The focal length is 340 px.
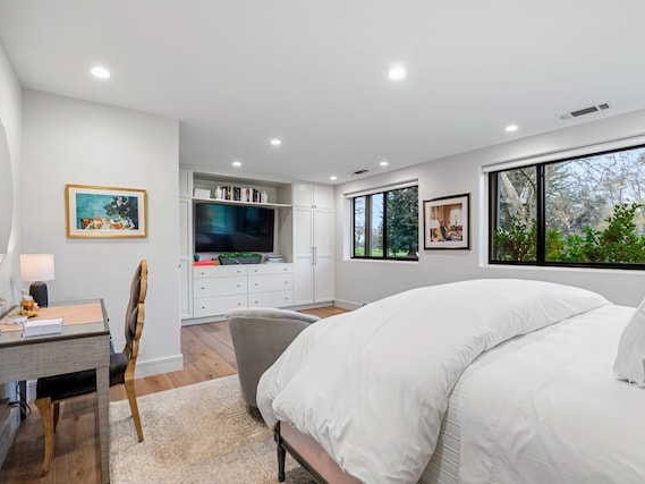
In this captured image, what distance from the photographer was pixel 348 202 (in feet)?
21.0

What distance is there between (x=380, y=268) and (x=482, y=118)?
2.97 meters

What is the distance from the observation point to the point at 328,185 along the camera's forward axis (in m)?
6.49

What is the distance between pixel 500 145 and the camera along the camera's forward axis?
12.8 ft

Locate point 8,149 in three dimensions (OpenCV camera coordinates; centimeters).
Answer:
(-199, -59, 216)

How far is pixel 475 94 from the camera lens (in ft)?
8.70

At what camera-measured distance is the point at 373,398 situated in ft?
3.61

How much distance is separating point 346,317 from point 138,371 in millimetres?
2369

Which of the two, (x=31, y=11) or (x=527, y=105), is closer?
(x=31, y=11)

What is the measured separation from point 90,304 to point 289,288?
3668 millimetres

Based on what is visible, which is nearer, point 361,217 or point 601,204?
point 601,204

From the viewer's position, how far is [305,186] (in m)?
6.17

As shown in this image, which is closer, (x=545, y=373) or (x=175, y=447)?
(x=545, y=373)

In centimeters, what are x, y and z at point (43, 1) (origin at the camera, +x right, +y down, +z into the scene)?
(-138, -120, 169)

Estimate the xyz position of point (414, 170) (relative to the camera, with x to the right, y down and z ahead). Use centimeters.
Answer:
(138, -107, 501)

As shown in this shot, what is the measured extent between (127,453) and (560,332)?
232 cm

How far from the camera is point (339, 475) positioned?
125cm

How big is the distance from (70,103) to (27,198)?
832 mm

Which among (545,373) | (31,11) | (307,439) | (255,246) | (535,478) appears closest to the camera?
(535,478)

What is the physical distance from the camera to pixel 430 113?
3.06 meters

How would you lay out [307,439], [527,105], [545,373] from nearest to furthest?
[545,373]
[307,439]
[527,105]

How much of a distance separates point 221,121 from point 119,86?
92 centimetres

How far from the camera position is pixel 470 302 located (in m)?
1.38
